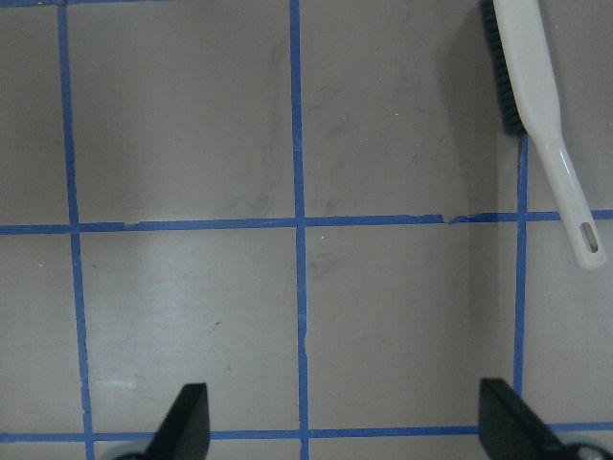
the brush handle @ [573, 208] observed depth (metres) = 0.398
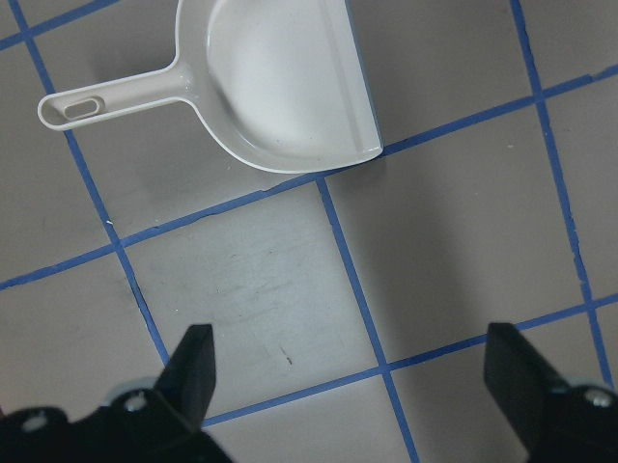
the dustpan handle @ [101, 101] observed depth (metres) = 0.452
